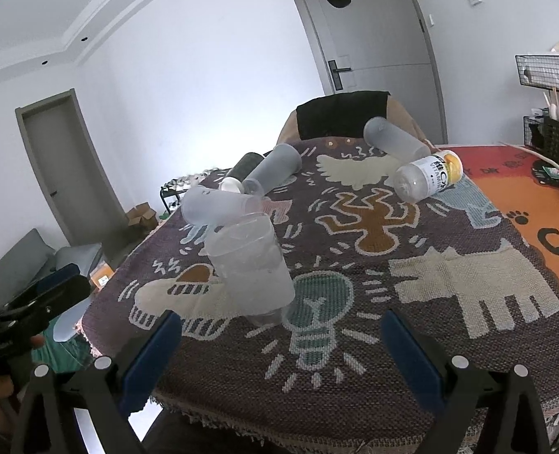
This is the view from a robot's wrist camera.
Compared with point x=341, y=183, is point x=133, y=162 closer to the camera? (Y/N)
N

Tell me how far into the scene point x=138, y=174 sits, measured from the camera. Answer in a sentence.
Its depth is about 8.1 ft.

Depth check: which is nearer the camera, point x=205, y=71 or point x=124, y=162? Tell me briefly.
Should be point x=205, y=71.

Okay, how far behind point x=437, y=398 does point x=408, y=271 sit? Tell me briefly.
Around 0.7 ft deeper.

